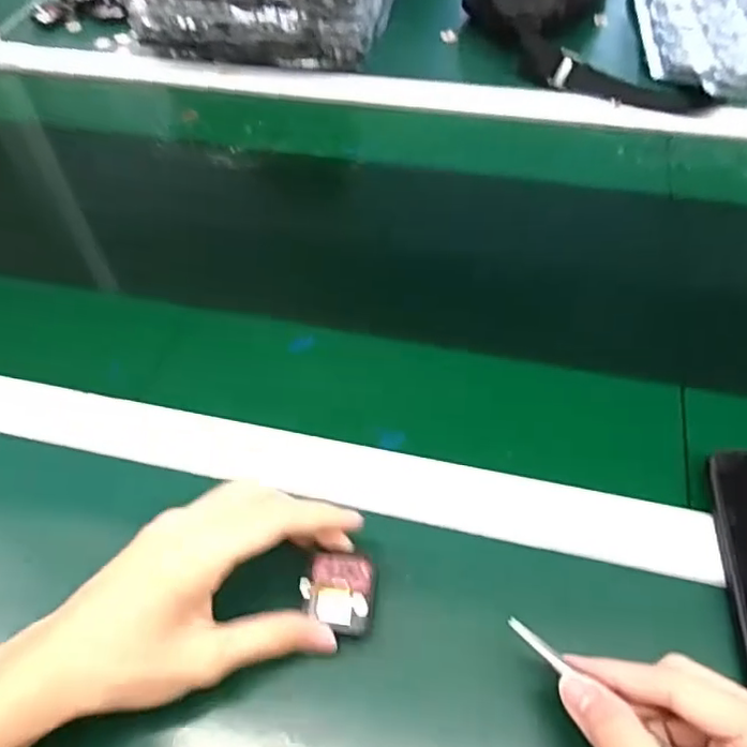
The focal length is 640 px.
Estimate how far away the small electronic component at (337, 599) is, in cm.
34.8
